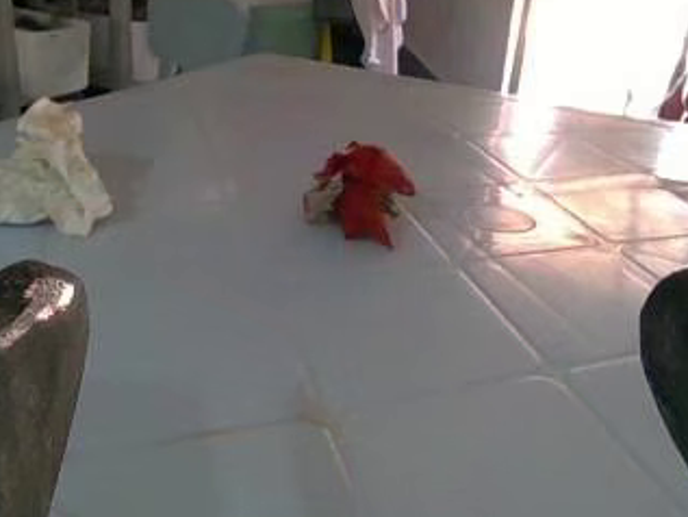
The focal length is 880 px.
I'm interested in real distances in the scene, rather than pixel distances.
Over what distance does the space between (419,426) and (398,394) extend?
0.024m

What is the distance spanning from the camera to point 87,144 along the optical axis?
24.91 inches

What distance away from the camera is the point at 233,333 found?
0.402 metres

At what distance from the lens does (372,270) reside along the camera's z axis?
1.581 ft

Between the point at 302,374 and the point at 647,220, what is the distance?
1.064ft

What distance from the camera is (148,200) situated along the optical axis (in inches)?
21.32

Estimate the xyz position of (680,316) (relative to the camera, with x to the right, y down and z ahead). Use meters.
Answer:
(0.037, 0.006, 0.099)

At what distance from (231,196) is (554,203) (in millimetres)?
224

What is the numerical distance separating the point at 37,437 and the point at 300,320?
0.336 m

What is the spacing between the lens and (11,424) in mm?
77

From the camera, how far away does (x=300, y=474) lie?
31.1 centimetres

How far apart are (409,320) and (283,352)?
0.240 ft

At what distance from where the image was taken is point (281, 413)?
0.344 m

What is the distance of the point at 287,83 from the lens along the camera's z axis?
2.955 ft

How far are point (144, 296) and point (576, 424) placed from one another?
0.677 ft

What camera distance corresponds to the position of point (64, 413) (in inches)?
3.68

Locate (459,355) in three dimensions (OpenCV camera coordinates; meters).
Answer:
(0.051, 0.043, 0.404)

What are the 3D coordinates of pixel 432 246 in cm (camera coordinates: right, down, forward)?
(5.1, -0.7, 52.1)
